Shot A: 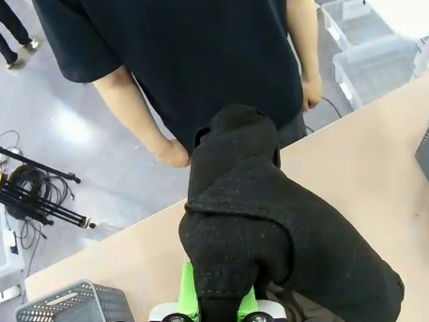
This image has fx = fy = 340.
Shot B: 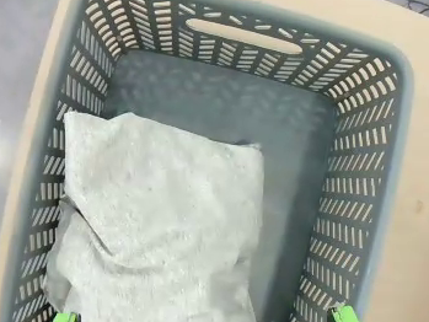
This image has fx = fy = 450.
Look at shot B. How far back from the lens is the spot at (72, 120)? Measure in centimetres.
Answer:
25.1 centimeters.
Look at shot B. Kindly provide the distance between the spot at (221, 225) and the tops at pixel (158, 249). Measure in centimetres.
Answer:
Somewhere around 5.2 centimeters.
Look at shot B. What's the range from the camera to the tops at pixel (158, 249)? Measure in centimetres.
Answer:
I'd say 25.3 centimeters.
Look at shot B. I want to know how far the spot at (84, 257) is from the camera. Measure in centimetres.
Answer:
It's 25.7 centimeters away.
